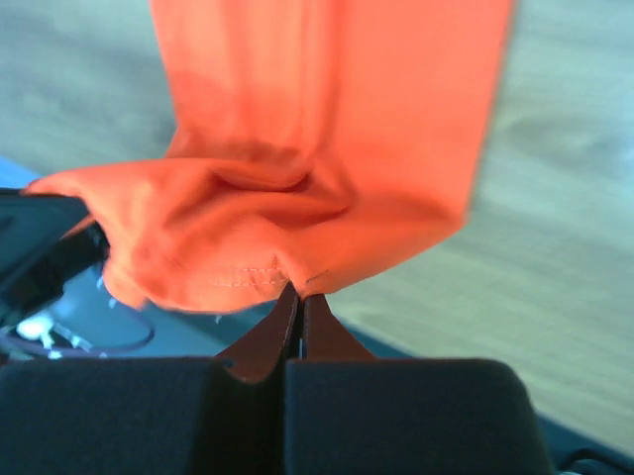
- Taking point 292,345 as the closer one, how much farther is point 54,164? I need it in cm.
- Point 54,164 is 31.4 cm farther back.
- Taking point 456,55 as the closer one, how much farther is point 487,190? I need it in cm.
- Point 487,190 is 3.0 cm farther back.
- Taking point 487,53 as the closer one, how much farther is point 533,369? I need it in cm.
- Point 533,369 is 8.4 cm farther back.
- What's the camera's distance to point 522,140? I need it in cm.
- Its depth is about 18.7 cm.
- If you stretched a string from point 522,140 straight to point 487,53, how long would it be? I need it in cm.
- Best guess: 4.4 cm.
